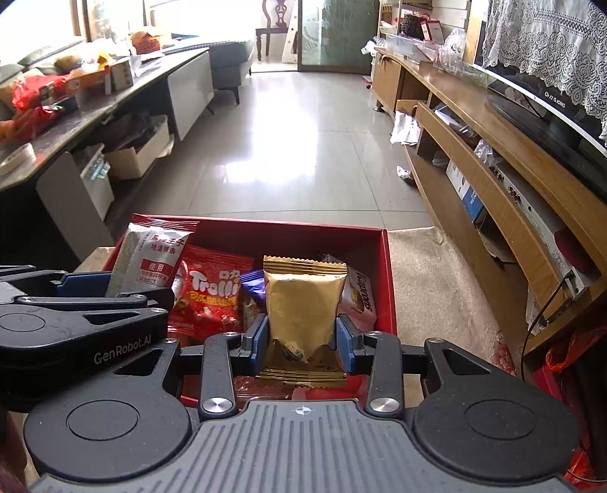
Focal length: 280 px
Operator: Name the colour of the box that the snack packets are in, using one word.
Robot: Red
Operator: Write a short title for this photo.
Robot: Gripper Over Assorted Snacks
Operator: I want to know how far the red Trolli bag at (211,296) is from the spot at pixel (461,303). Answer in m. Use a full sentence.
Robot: Between the red Trolli bag at (211,296) and the spot at pixel (461,303), the distance is 0.269 m.
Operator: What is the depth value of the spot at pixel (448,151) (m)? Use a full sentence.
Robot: From where the picture was taken, the spot at pixel (448,151) is about 0.571 m away.
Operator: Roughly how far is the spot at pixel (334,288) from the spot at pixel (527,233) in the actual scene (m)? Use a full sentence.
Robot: The distance from the spot at pixel (334,288) to the spot at pixel (527,233) is 0.382 m.
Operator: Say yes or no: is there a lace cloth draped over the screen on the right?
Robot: Yes, there is.
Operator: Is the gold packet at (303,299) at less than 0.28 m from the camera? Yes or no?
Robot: Yes
